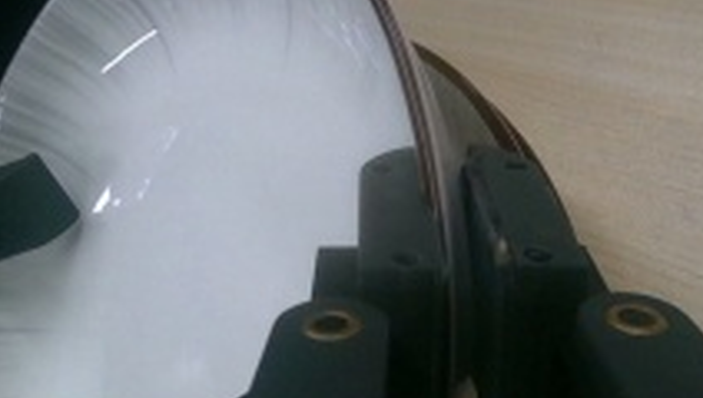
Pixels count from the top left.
**Question:** what depth is the top plate seen at (207, 167) at
Roughly is fine. Spell it out.
**Answer:** eight inches

**Question:** What is the Euclidean distance between the point at (469, 8) and the top plate seen at (207, 167)? Roughly is fine. Spell it out.
**Answer:** three inches

**Question:** Estimate the camera's range to the point at (572, 389). Roughly is fine. Spell it out.
**Answer:** three inches

**Question:** Looking at this photo, what's the depth of the point at (469, 8)? Roughly is fine. Spell it out.
**Answer:** eight inches

**Question:** Give the depth of the point at (575, 339) relative to the camera. Roughly is fine. Spell it out.
**Answer:** three inches

**Question:** Which of these two is further from the camera: the point at (638, 48), the point at (51, 250)?
**Answer:** the point at (51, 250)

**Question:** distance from camera to the point at (412, 396)? Roughly is fine. Spell it out.
**Answer:** three inches

